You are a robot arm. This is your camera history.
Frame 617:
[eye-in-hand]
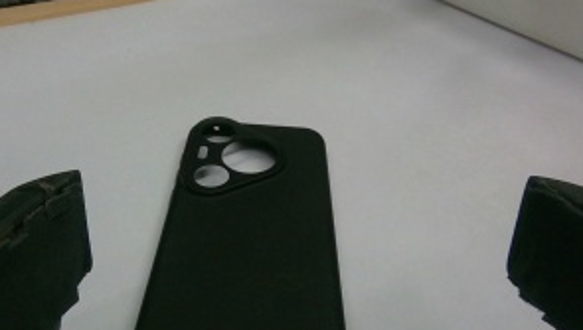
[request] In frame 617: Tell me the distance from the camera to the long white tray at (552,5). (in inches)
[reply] 15.0 in
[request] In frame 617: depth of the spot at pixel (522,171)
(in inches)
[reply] 10.2 in
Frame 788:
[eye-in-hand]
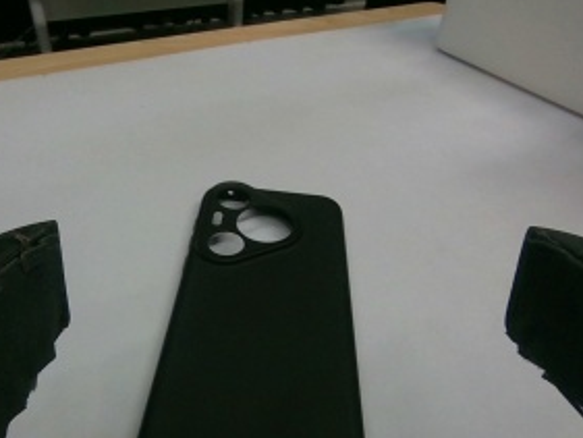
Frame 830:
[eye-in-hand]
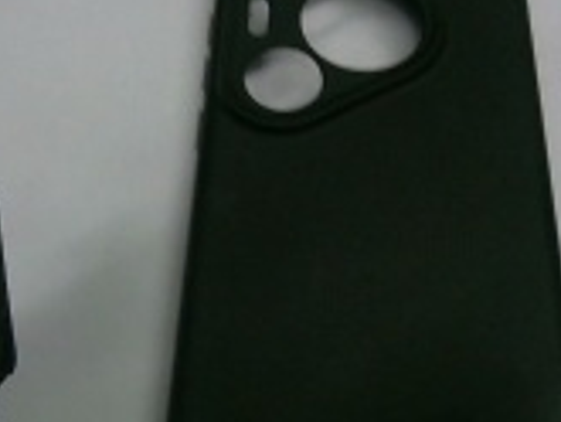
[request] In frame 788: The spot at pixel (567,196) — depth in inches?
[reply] 12.1 in
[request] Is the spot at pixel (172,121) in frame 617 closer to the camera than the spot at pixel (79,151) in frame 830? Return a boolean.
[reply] false
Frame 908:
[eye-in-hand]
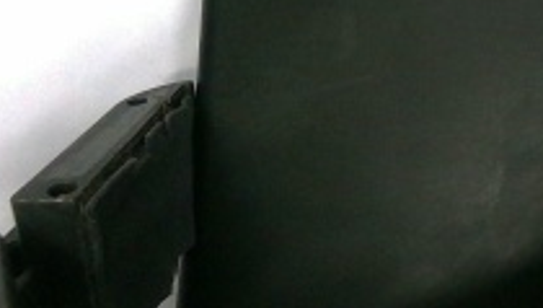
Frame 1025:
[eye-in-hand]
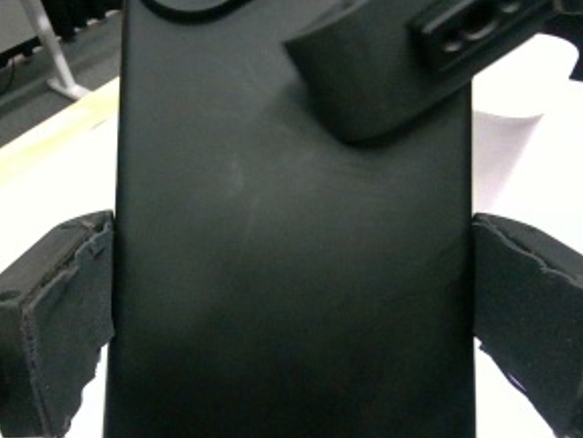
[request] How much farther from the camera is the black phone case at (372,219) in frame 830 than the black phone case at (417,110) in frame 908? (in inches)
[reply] 2.7 in
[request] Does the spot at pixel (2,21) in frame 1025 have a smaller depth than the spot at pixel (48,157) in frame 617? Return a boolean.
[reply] false
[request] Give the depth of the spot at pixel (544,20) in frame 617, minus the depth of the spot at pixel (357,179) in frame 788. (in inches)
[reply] 3.8 in
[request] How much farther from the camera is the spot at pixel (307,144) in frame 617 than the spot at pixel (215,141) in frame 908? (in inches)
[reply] 5.9 in
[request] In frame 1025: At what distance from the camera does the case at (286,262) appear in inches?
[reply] 3.4 in
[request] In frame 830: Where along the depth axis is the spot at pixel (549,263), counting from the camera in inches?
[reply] 5.9 in
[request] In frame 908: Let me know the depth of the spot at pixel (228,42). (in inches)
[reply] 3.5 in
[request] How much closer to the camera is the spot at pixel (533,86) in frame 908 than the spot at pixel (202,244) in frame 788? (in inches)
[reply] 5.3 in
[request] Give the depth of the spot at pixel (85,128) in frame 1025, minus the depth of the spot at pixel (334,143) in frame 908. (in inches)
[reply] 14.3 in
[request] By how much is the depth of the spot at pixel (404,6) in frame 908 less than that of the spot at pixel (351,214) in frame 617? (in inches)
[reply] 5.2 in
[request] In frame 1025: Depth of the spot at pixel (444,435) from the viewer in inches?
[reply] 3.4 in
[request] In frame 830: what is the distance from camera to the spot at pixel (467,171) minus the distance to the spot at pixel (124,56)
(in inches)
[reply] -1.0 in
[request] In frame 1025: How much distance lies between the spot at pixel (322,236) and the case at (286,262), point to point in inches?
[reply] 0.3 in
